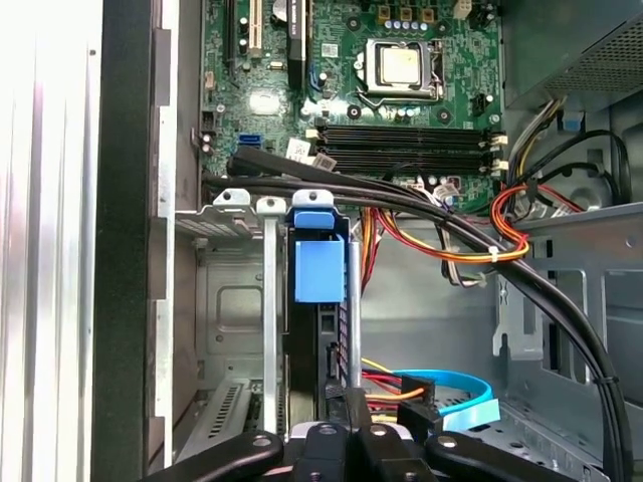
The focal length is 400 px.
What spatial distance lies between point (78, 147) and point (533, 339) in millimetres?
376

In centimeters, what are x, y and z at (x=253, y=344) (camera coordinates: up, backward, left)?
(-7.8, -31.3, 5.4)

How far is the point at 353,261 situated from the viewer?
0.179 m

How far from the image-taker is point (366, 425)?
121 millimetres

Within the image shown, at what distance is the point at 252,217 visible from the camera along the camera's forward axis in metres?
0.196

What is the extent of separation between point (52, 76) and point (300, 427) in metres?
0.345

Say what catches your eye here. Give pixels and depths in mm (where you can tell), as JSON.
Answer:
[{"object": "cables", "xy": [462, 258]}, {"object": "disk", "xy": [319, 272], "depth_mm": 168}]

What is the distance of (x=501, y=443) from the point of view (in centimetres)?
23.8

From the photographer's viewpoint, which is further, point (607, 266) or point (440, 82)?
point (440, 82)

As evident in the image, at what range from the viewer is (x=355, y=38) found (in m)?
0.322

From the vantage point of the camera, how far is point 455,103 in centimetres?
32.7

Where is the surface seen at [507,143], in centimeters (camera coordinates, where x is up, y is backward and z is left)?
(8.1, -31.0, -14.6)

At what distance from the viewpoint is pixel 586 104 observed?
33.2 centimetres

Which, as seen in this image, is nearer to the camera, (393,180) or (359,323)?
(359,323)

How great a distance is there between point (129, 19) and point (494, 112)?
284 mm

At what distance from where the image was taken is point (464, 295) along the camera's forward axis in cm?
33.6

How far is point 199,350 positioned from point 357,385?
0.573ft

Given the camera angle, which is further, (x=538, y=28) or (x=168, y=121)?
(x=538, y=28)
